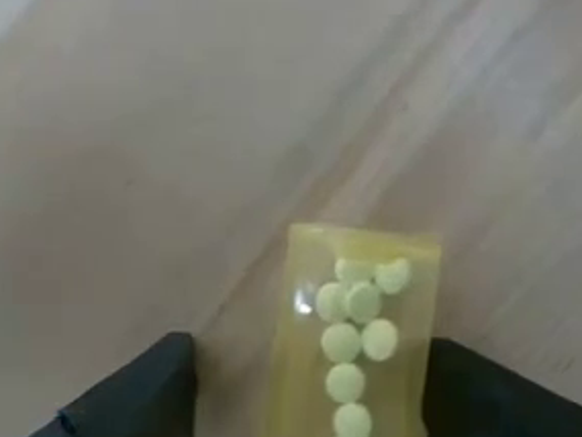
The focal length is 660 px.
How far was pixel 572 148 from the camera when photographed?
10.7 centimetres

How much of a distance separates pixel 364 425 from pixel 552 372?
0.111 ft

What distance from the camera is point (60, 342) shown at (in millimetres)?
105

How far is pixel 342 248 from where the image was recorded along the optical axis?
0.102 metres

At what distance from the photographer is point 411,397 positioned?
10.0 centimetres

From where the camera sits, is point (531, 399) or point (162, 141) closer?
point (531, 399)

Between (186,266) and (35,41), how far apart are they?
0.043 meters

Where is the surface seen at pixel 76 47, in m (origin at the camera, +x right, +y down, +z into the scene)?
(-0.034, -0.027, 0.104)

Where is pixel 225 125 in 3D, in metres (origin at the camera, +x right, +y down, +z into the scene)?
(-0.011, -0.015, 0.105)

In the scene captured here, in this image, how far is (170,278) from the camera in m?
0.105

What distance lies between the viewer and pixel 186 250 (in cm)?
10.5

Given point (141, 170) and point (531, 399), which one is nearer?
point (531, 399)

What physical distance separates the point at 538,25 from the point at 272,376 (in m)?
0.069

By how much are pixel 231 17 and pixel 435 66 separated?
0.108ft

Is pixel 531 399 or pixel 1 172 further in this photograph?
pixel 1 172

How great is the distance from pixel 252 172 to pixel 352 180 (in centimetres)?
1.6

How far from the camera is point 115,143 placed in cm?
10.5

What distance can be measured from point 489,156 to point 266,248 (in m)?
0.038

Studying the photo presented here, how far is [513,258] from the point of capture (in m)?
0.107

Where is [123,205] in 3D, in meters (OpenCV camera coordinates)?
(-0.027, -0.002, 0.105)

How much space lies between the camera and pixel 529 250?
0.352ft
